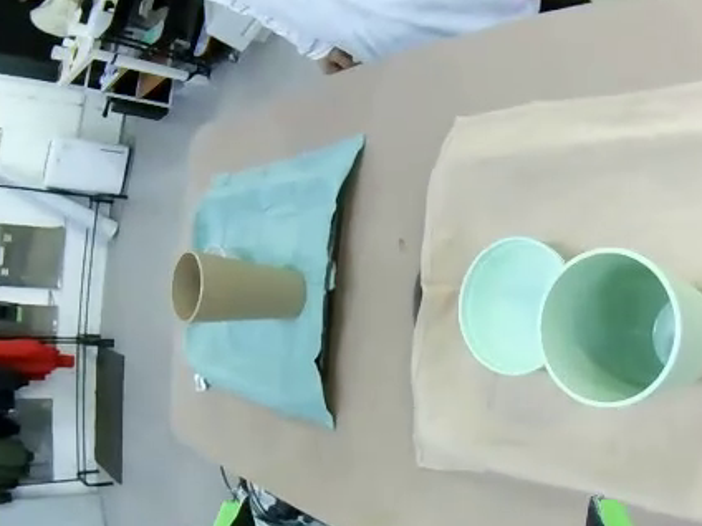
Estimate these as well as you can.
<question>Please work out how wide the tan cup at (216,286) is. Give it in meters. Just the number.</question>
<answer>0.070</answer>
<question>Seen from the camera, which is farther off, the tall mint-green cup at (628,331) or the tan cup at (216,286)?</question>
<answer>tan cup</answer>
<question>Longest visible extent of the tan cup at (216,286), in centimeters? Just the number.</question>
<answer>16.7</answer>
